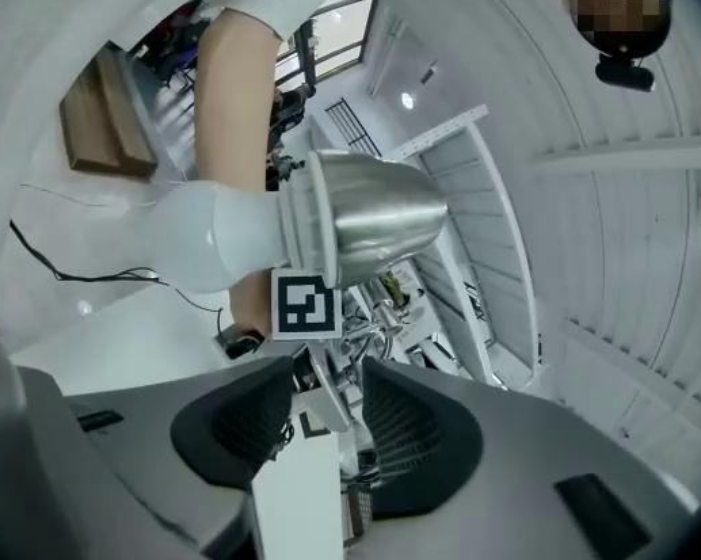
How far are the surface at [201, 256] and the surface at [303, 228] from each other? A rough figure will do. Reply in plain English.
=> Best guess: 0.04 m.
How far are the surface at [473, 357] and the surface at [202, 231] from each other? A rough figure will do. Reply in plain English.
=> Best guess: 1.56 m.
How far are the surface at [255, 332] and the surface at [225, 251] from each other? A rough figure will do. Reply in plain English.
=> Best guess: 0.17 m.
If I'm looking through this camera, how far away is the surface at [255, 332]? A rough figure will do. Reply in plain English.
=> 0.21 m or so.
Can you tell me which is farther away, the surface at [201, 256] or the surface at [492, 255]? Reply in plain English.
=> Looks like the surface at [492, 255].
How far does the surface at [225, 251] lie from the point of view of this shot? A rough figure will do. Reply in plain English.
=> I'd estimate 0.06 m.
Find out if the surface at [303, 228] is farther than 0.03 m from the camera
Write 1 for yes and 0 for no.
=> 1
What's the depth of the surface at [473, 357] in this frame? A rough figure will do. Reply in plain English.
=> About 1.24 m.
